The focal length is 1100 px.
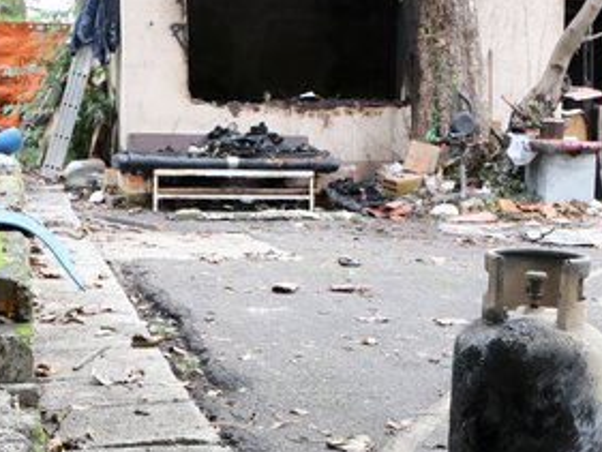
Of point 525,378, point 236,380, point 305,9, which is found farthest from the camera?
point 305,9

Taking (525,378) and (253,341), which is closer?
(525,378)

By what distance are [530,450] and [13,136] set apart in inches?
416

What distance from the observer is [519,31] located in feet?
44.7

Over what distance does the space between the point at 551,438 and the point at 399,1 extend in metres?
11.7

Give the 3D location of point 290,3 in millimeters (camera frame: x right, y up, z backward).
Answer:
(-173, 3680, -18239)

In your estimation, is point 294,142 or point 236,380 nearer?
point 236,380

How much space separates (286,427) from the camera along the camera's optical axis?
12.7ft

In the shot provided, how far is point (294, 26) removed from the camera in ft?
60.8

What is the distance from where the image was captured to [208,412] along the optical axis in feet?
13.2

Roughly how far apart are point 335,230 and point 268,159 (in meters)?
1.66

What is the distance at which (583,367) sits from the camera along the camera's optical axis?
2798mm

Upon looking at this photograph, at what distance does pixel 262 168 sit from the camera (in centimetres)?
1138

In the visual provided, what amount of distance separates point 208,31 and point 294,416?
1482 centimetres

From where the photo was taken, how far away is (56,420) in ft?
12.2

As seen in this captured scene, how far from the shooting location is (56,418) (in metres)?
3.74

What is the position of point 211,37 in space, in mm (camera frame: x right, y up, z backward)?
(-1485, 3122, -18330)

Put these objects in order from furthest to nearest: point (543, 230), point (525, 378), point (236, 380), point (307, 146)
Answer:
point (307, 146) > point (543, 230) > point (236, 380) > point (525, 378)

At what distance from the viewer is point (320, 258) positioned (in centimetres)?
813

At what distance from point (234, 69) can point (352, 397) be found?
1472 centimetres

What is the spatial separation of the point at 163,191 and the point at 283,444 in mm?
7793

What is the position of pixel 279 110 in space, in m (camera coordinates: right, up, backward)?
(-0.25, 1.35, -12.91)

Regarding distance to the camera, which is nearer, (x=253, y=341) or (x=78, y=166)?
(x=253, y=341)
